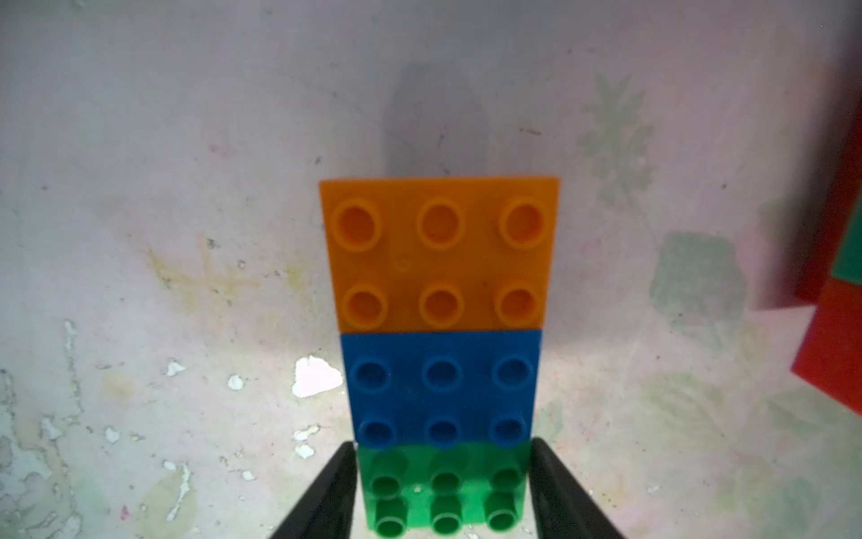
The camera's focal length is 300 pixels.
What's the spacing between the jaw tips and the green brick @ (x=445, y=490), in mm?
10 mm
